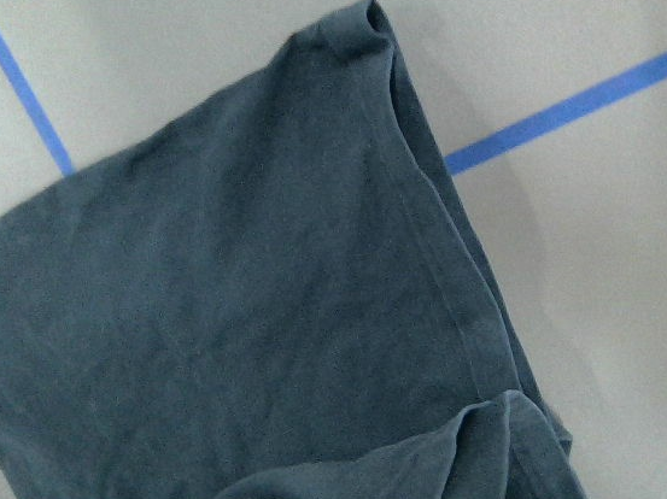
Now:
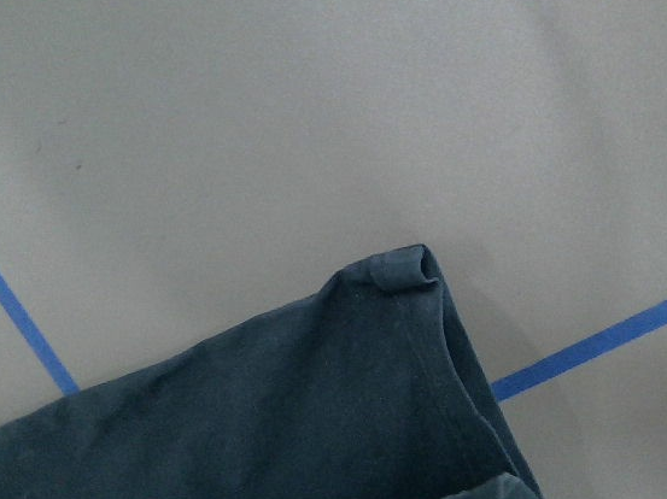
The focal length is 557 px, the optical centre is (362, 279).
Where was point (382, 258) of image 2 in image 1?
[336, 22]
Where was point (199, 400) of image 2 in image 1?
[171, 180]
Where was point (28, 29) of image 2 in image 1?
out of view
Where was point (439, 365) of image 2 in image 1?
[391, 133]
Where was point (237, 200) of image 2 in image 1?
out of view
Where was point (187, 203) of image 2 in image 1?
out of view
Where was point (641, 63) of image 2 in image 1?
out of view
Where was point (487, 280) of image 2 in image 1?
[441, 47]
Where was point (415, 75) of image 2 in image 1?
out of view
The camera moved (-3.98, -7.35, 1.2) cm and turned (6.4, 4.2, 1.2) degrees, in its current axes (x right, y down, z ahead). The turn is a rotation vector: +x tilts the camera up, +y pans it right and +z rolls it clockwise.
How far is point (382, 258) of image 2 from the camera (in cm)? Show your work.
In image 1: (336, 22)
Lens distortion: small
Without the rotation = (336, 22) rotated by (-6.4, -4.2, -1.2) degrees = (292, 94)
Disparity in y = 94 - 258 = -164 px
Pixels from centre = 94 - 279 = -185 px
Depth = (focal length * move down - pixels from centre * move ahead) / disparity = (557 * (-7.35) - (-185) * 1.2) / (-164) = (-4093.95 - (-222)) / (-164) = -3871.95 / (-164) = 23.6 cm
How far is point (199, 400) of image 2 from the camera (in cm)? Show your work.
In image 1: (171, 180)
Lens distortion: small
Without the rotation = (171, 180) rotated by (-6.4, -4.2, -1.2) degrees = (126, 246)
Disparity in y = 246 - 400 = -154 px
Pixels from centre = 246 - 279 = -33 px
Depth = (focal length * move down - pixels from centre * move ahead) / disparity = (557 * (-7.35) - (-33) * 1.2) / (-154) = (-4093.95 - (-39.6)) / (-154) = -4054.35 / (-154) = 26.3 cm
